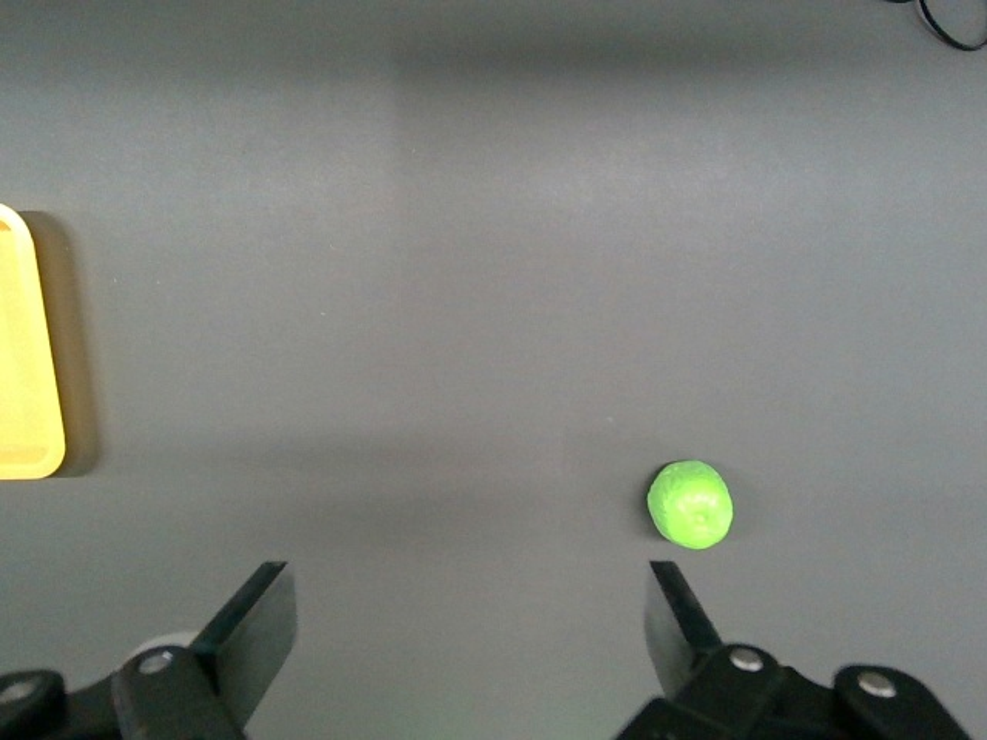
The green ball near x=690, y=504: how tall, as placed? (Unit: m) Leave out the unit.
0.071
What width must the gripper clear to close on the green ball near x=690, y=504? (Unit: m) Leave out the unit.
0.072
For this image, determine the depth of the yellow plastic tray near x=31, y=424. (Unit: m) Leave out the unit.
0.599
